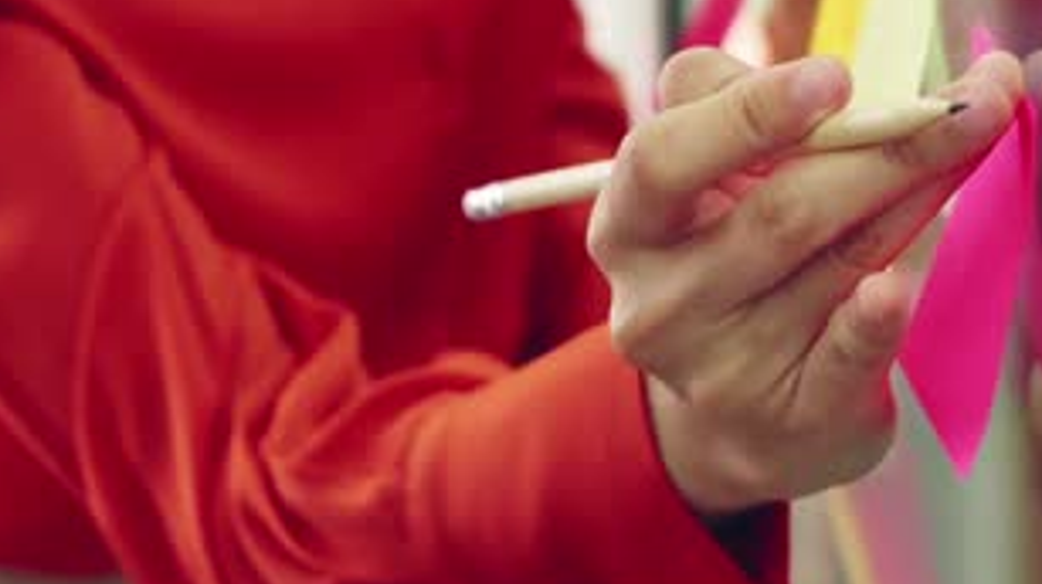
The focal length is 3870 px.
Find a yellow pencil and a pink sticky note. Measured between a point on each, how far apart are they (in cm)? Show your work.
Yellow pencil: at (602, 168), depth ≈ 98.4 cm
Pink sticky note: at (975, 290), depth ≈ 101.9 cm
Difference in the image plane ≈ 10.4 cm
Depth difference = 101.9 - 98.4 = 3.5 cm
Total distance = √(difference in the image plane² + depth difference²) = √(10.4² + 3.5²) = 11.0 cm
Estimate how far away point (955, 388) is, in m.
1.04
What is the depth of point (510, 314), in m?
1.36
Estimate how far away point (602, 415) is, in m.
1.07
